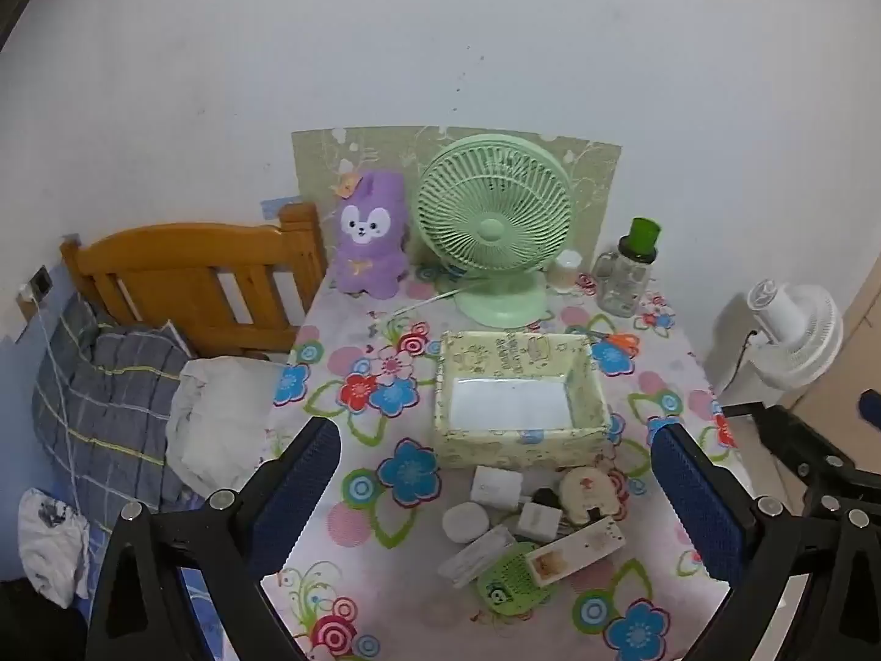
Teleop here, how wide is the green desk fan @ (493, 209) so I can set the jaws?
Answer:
roughly 0.209 m
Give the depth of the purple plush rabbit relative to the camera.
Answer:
roughly 0.618 m
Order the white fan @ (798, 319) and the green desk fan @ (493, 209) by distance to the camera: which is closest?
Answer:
the green desk fan
